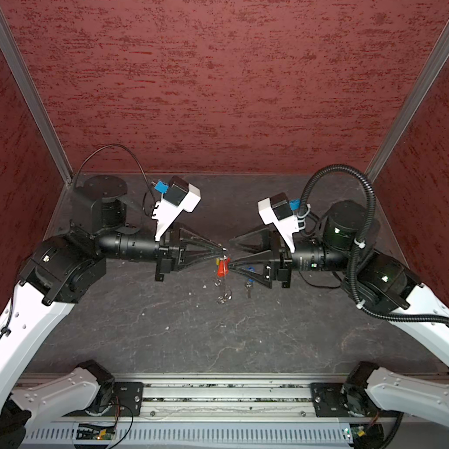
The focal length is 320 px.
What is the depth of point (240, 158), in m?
1.211
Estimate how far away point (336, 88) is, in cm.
98.3
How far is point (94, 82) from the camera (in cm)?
97.2
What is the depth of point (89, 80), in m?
0.967
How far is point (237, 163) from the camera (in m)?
1.232
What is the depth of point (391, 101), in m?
1.029
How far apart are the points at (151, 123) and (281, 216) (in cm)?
73.8
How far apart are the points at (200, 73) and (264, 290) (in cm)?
67.2
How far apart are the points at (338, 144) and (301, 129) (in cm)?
16.8
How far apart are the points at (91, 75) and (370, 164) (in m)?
1.050
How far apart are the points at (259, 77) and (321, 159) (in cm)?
44.3
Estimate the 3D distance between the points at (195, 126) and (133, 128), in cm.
21.6
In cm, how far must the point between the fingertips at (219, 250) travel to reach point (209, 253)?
1.7
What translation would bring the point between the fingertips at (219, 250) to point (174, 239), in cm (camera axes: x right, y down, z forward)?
-6.7, -2.4, -5.3
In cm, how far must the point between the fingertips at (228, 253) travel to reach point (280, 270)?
9.8
